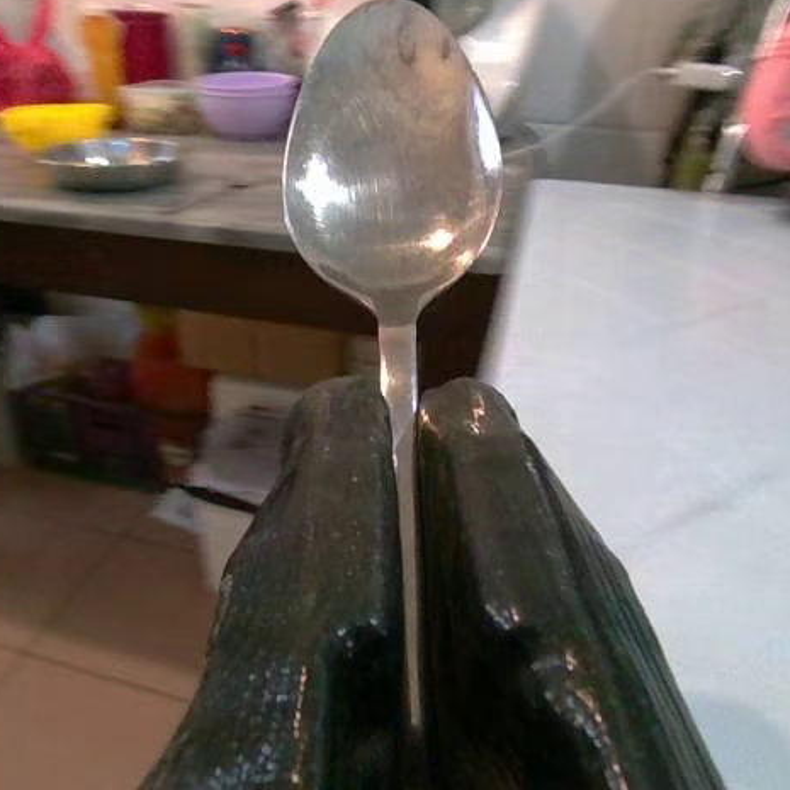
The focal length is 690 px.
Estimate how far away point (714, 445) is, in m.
0.286
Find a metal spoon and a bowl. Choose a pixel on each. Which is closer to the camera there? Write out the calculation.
Metal spoon: at (391, 157), depth ≈ 12.0 cm
Bowl: at (131, 165), depth ≈ 68.5 cm
Compare the depths: 12.0 < 68.5
Answer: metal spoon
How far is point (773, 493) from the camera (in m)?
0.257
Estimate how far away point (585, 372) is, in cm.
34.7
